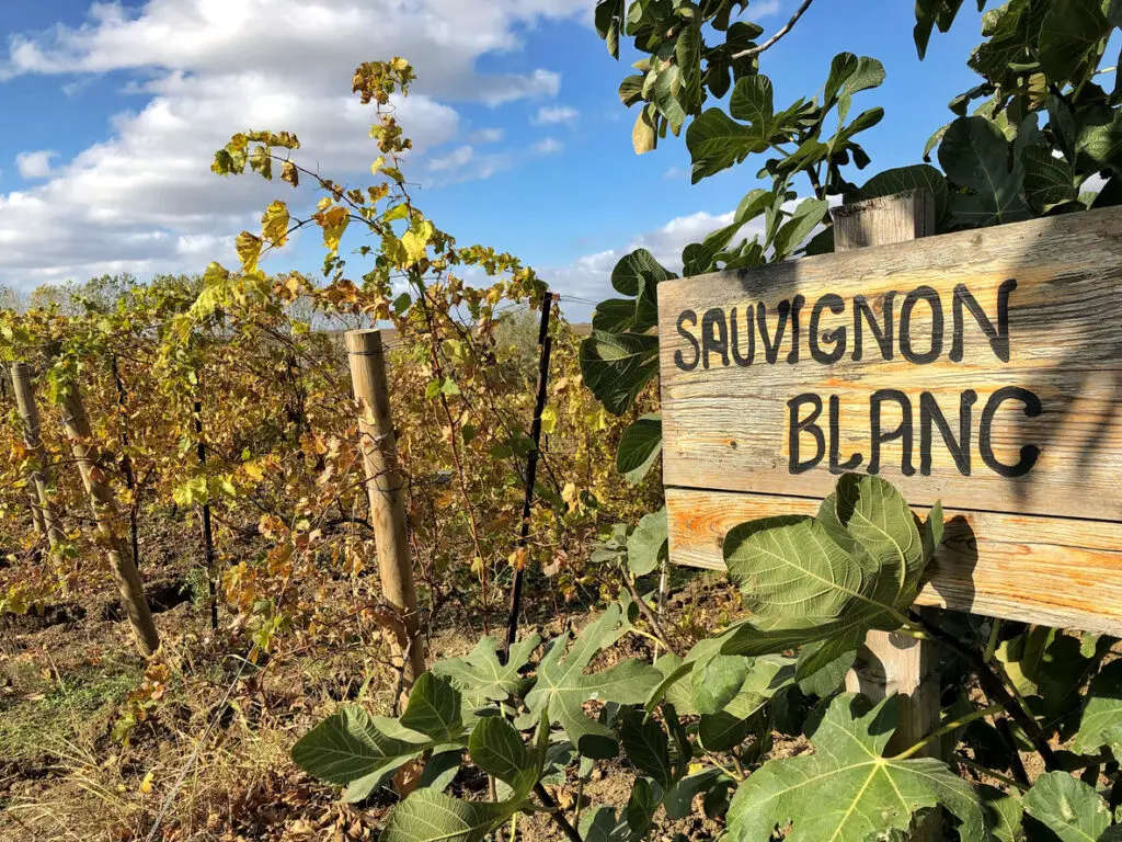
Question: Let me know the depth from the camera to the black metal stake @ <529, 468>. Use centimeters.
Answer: 461.5 centimeters

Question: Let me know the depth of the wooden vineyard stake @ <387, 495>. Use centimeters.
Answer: 404.4 centimeters

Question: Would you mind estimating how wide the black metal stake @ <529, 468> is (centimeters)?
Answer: 4.7 centimeters

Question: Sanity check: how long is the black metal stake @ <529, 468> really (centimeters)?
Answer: 171.1 centimeters

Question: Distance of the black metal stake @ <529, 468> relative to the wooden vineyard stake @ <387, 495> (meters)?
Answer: 0.802 meters

